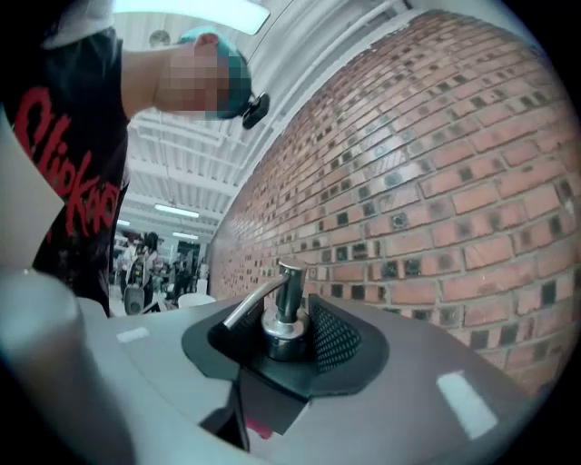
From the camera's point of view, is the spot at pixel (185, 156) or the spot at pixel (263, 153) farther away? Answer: spot at pixel (185, 156)
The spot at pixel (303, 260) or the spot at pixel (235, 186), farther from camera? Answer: spot at pixel (235, 186)
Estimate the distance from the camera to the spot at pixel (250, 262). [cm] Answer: 110.3
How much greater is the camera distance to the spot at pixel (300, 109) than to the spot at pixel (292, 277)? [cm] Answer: 83.5
